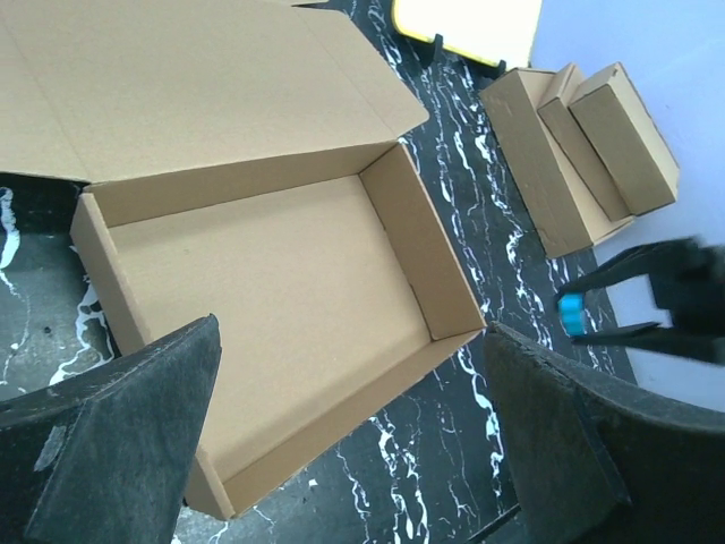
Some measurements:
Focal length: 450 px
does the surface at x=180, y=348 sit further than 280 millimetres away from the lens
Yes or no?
No.
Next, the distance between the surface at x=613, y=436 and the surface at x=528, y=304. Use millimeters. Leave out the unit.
513
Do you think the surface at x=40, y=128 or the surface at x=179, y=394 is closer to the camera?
surface at x=179, y=394
